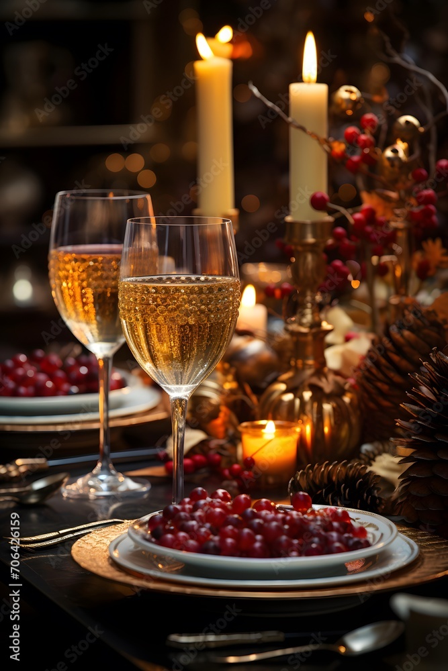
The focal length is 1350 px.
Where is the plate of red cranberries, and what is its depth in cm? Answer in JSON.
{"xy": [260, 535], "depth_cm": 99.4}
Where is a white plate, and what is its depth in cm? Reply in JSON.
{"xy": [189, 576], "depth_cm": 98.5}
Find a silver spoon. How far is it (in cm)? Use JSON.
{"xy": [340, 647], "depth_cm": 92.9}
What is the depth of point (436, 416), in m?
1.153
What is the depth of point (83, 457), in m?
1.479
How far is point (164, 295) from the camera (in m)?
1.157
